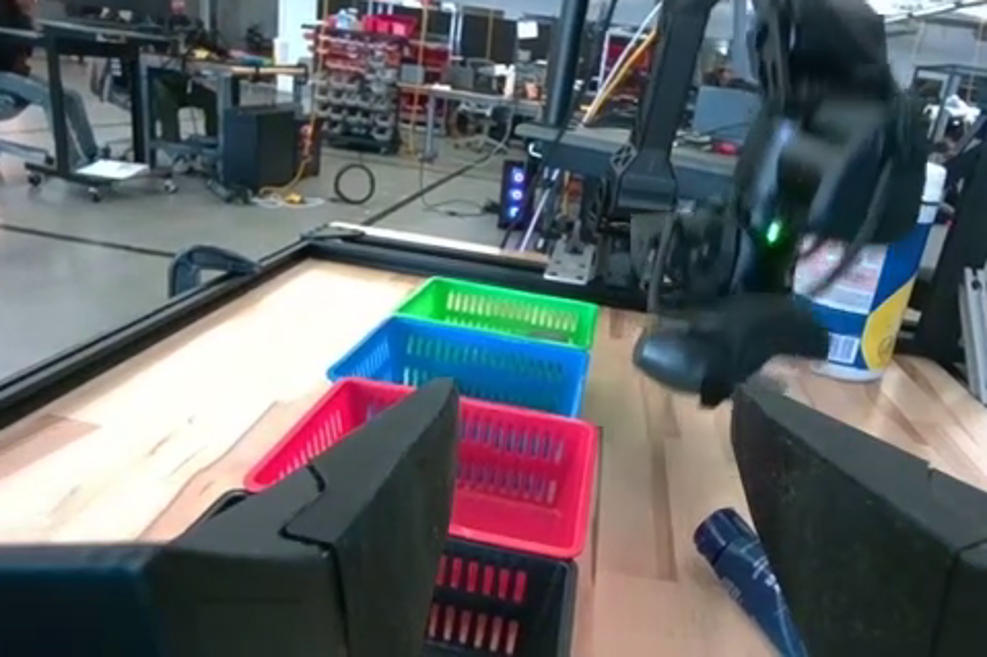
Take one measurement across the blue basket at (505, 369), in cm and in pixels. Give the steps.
Physical size ≈ 14.1 cm
Opposite edges: (355, 346), (583, 382)
Size in pixels = sqrt((583 - 355)^2 + (382 - 346)^2) = 231 px
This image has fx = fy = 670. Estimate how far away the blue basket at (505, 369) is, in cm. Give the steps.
Distance from the camera = focal length * physical size / size in pixels = 670 * 14.1 / 231 = 40.9 cm
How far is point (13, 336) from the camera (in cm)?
175.2
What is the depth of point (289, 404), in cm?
42.8
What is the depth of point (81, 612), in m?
0.035
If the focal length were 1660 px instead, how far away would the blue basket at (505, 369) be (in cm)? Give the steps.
Distance from the camera = focal length * physical size / size in pixels = 1660 * 14.1 / 231 = 101.3 cm
